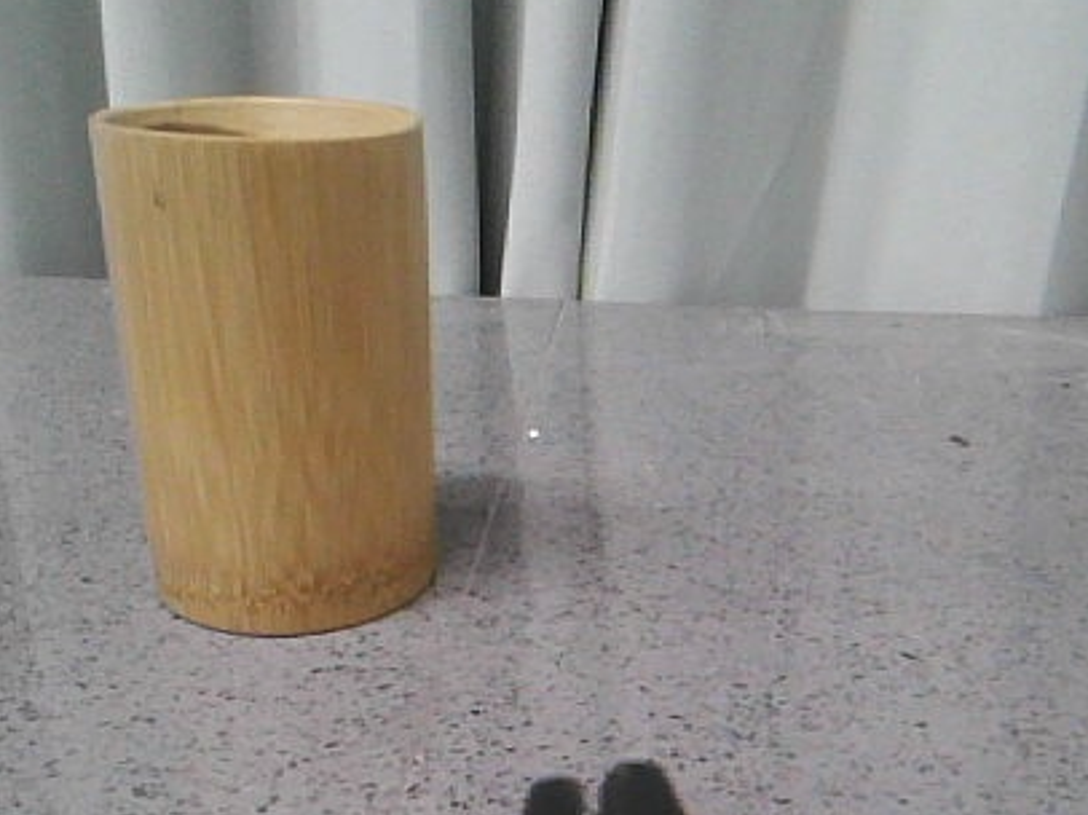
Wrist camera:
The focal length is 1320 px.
Quick one: is the yellow-brown bamboo cylinder @ <261, 218> under 3.1 cm wide?
Answer: no
Along whichever side is longest, how long is the yellow-brown bamboo cylinder @ <261, 218>? A rough figure will do.
Answer: 15 cm or so.
Range to the yellow-brown bamboo cylinder @ <261, 218>? A rough figure will do.
Answer: Depth: 30 cm.
